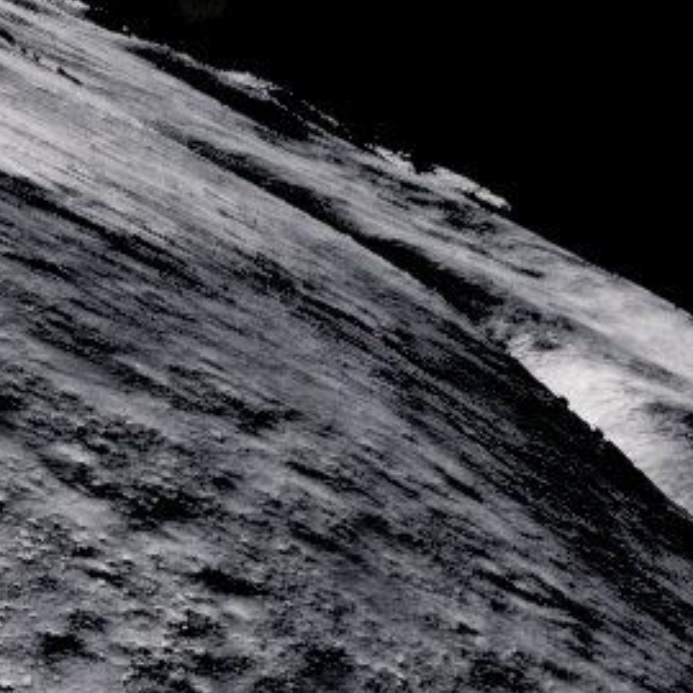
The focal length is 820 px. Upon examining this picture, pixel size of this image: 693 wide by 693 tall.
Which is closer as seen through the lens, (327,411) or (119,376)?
(119,376)

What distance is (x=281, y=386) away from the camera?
1543 cm

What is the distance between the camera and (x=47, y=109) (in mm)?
29803

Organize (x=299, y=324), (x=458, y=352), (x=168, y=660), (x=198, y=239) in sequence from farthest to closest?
1. (x=458, y=352)
2. (x=198, y=239)
3. (x=299, y=324)
4. (x=168, y=660)

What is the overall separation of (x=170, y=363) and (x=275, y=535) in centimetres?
393

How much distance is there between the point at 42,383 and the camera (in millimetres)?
9545

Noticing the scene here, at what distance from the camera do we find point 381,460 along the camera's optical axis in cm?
1532

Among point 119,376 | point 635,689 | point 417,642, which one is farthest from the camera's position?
point 635,689

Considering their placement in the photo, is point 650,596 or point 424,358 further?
point 424,358

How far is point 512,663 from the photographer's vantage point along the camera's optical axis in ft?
37.5

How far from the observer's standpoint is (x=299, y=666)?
315 inches

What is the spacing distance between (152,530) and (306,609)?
5.76 feet

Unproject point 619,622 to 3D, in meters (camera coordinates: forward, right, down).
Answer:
(16.97, 4.86, 4.72)

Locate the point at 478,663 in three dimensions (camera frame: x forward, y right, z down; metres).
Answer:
(10.72, 1.45, 3.47)

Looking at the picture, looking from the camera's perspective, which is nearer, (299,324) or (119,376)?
(119,376)

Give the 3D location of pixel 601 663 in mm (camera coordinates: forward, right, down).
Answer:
(13941, 3686, 4440)

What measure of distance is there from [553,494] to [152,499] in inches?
635

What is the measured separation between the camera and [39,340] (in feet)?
34.6

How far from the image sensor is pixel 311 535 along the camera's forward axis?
10611 millimetres

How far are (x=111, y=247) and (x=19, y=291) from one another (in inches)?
200

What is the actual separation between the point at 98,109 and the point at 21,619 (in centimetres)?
3821

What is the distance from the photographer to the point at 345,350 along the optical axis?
21515mm

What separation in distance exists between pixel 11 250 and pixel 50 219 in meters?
3.08
